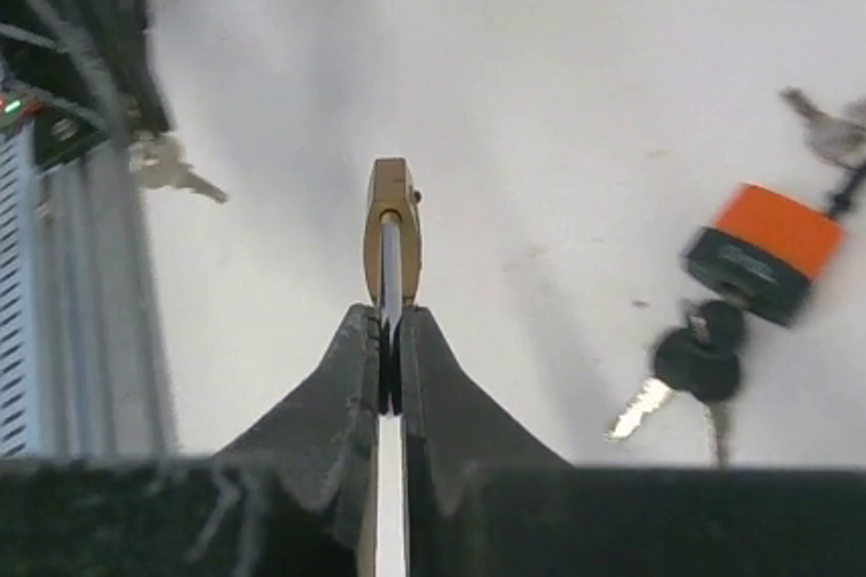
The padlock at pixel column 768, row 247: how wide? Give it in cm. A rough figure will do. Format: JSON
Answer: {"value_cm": 4}
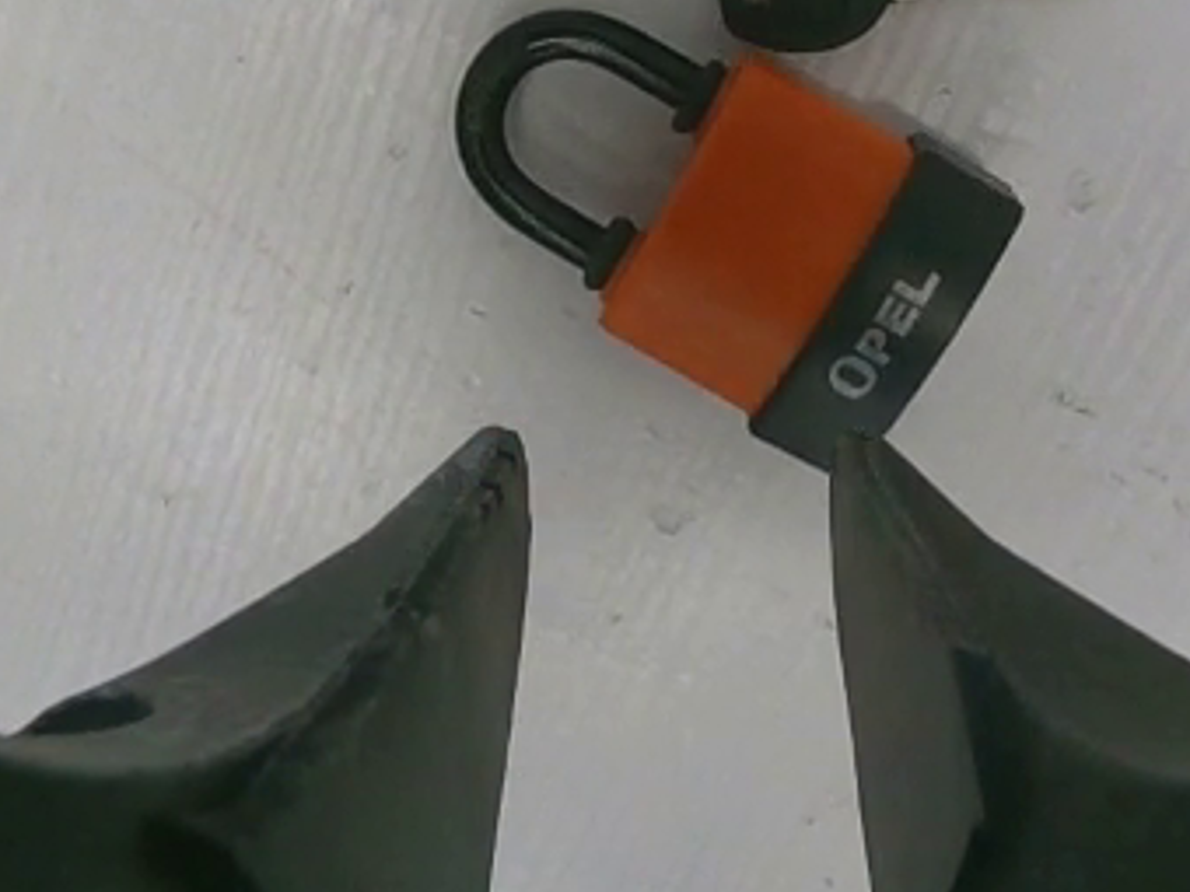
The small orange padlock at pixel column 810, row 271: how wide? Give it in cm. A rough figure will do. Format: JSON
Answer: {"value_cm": 4}
